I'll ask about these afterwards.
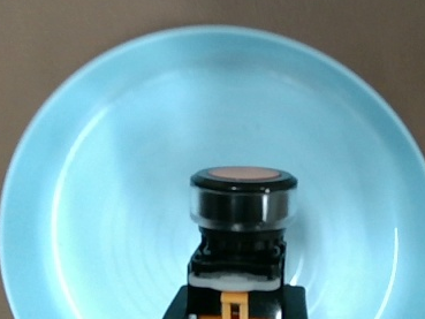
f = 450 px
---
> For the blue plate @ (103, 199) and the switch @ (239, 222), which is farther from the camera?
As for the blue plate @ (103, 199) and the switch @ (239, 222), the farther away is the blue plate.
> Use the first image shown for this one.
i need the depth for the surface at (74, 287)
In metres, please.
By my estimate, the surface at (74, 287) is 0.212 meters from the camera.
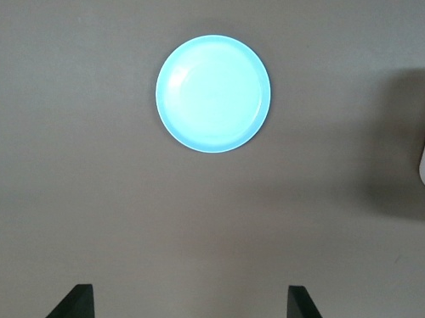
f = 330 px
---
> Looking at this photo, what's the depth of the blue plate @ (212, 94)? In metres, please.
The blue plate @ (212, 94) sits 0.551 meters from the camera.
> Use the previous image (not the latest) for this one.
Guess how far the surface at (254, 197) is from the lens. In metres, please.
The distance between the camera and the surface at (254, 197) comes out to 0.128 meters.
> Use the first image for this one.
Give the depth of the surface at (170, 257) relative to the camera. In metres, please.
Along the camera's viewing axis, the surface at (170, 257) is 0.203 meters out.
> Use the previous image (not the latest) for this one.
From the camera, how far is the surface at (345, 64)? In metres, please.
The camera sees the surface at (345, 64) at a depth of 0.184 meters.
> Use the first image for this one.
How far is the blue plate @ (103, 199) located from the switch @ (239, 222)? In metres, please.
Measured in 3D, the distance from the blue plate @ (103, 199) to the switch @ (239, 222) is 0.095 meters.
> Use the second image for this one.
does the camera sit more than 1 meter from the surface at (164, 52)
no
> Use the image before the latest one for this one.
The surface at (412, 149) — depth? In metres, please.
The picture puts the surface at (412, 149) at a depth of 0.170 meters.
